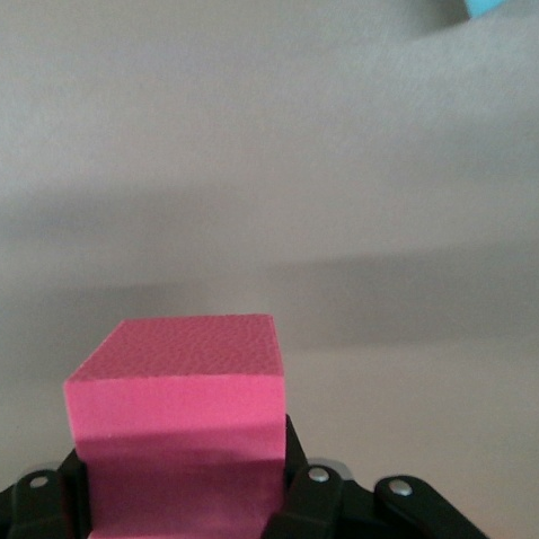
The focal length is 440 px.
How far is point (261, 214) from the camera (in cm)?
27.1
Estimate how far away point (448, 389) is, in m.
0.297
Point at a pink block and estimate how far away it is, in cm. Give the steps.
Pixel: (176, 403)
Endpoints: (72, 433), (284, 426)
Span in pixels = √((284 - 72)² + (433 - 426)²) = 212 px
Physical span ≈ 5.5 cm
Distance = focal length × physical span / span in pixels = 440 × 5.5 / 212 = 11.4 cm
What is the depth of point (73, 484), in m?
0.117
